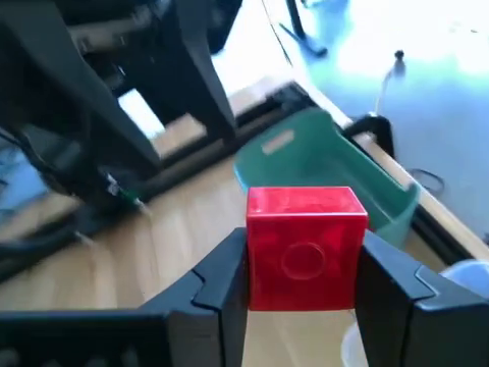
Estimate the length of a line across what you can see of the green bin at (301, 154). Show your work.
Real size ≈ 20.9 cm
Edges: (253, 139), (417, 199)
Size in pixels = √((417 - 253)² + (199 - 139)²) = 175 px
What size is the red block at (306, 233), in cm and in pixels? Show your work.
Real size ≈ 3.5 cm
Edges: (306, 188), (308, 310)
Size in pixels = √((308 - 306)² + (310 - 188)²) = 122 px
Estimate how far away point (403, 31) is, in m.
2.120
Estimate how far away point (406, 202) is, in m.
0.361
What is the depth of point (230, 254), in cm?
8.4
